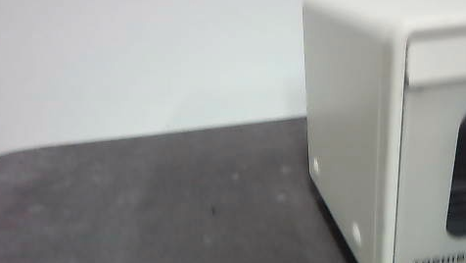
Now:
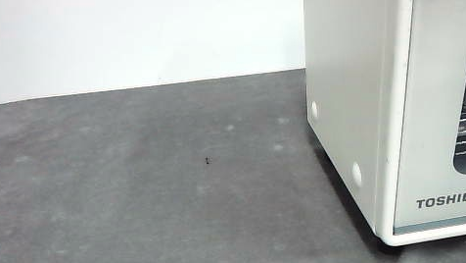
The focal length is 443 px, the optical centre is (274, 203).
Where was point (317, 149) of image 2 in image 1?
[318, 200]
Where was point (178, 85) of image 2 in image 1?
[185, 133]
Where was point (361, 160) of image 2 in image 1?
[360, 222]
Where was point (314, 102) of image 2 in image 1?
[316, 159]
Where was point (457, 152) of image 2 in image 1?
[450, 219]
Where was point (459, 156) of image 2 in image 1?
[452, 222]
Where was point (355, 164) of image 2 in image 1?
[355, 225]
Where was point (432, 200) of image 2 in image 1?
[427, 261]
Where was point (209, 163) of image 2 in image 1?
[215, 213]
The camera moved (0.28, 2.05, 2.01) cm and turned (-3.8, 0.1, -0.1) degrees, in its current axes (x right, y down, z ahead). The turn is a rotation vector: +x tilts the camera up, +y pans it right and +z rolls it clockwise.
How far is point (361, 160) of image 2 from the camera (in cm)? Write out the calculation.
In image 1: (360, 222)
Lens distortion: small
Without the rotation = (360, 222) rotated by (3.8, -0.1, 0.1) degrees = (359, 193)
Parallax in y = 193 − 160 = 33 px
Pixels from centre = 193 − 203 = -10 px
Depth = (focal length × move down − pixels from centre × move ahead) / parallax = (443 × 2.05 − (-10) × 2.01) / 33 = (908.15 − (-20.1)) / 33 = 928.25 / 33 = 28.1 cm
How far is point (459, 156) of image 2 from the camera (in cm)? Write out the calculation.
In image 1: (452, 222)
Lens distortion: small
Without the rotation = (452, 222) rotated by (3.8, -0.1, 0.1) degrees = (451, 193)
Parallax in y = 193 − 156 = 37 px
Pixels from centre = 193 − 203 = -10 px
Depth = (focal length × move down − pixels from centre × move ahead) / parallax = (443 × 2.05 − (-10) × 2.01) / 37 = (908.15 − (-20.1)) / 37 = 928.25 / 37 = 25.1 cm
